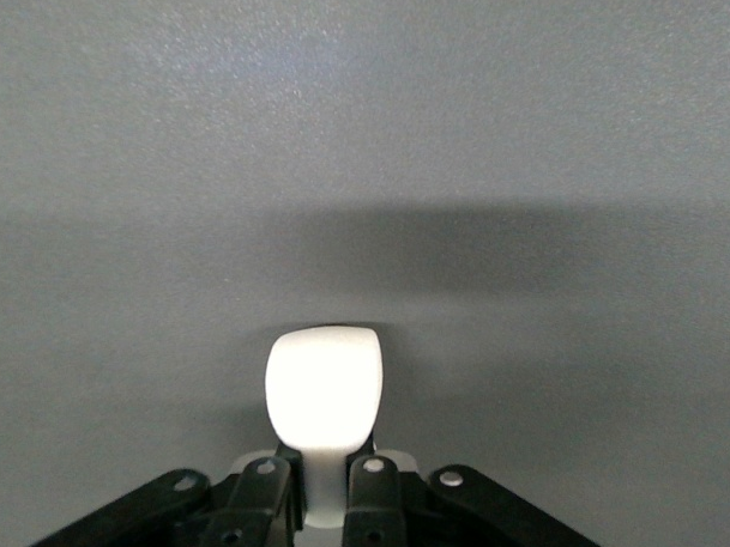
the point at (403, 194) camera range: 149mm.
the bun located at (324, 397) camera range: 130mm.
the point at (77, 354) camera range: 163mm.
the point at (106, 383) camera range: 166mm.
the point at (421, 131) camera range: 144mm.
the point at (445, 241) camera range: 152mm.
